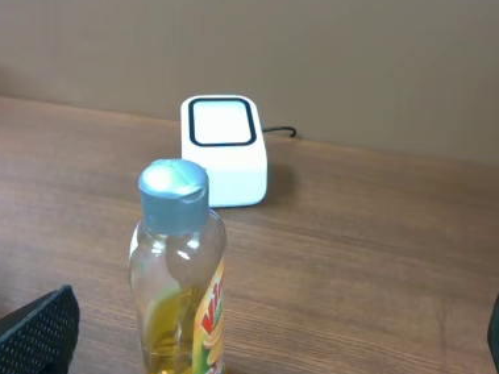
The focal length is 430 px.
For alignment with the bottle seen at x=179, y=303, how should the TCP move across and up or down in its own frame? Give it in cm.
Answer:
left 4.9 centimeters, down 7.5 centimeters
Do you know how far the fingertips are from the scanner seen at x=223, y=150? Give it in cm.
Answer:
36.6 centimeters
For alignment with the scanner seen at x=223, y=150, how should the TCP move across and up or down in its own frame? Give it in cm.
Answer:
left 6.7 centimeters, down 11.2 centimeters
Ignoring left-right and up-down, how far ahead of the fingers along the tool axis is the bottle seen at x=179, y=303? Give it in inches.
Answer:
3.2 inches
